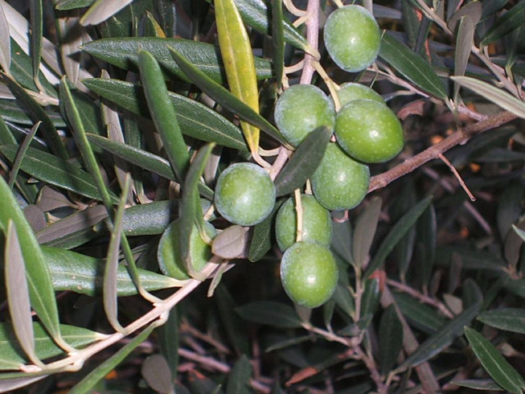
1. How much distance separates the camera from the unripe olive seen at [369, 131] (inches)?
Around 9.7 inches
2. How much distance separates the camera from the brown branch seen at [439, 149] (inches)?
Around 12.6 inches
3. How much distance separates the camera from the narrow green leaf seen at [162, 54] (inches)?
Around 10.5 inches
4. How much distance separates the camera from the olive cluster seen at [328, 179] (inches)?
Around 10.2 inches
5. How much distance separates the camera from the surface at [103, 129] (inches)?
Around 12.0 inches
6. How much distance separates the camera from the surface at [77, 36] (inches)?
Around 12.5 inches
